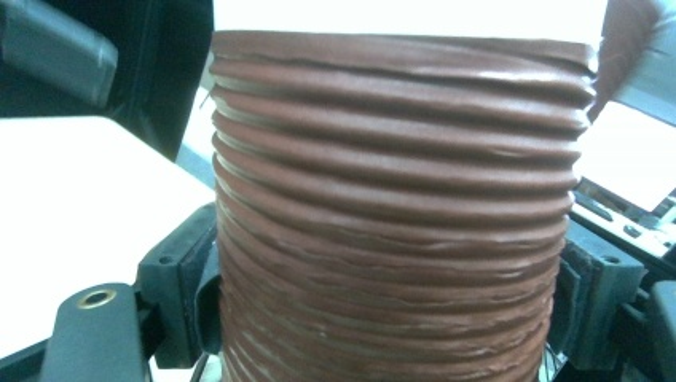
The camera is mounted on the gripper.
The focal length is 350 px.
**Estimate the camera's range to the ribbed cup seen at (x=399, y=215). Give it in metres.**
About 0.047 metres

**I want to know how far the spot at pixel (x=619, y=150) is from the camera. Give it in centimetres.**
About 153.3 centimetres

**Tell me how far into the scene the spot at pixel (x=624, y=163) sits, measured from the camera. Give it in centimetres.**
About 153.3 centimetres

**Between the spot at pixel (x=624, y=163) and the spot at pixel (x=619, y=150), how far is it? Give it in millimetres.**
About 61 millimetres

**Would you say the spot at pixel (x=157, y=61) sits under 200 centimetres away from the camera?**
Yes

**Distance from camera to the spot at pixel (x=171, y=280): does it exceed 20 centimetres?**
No

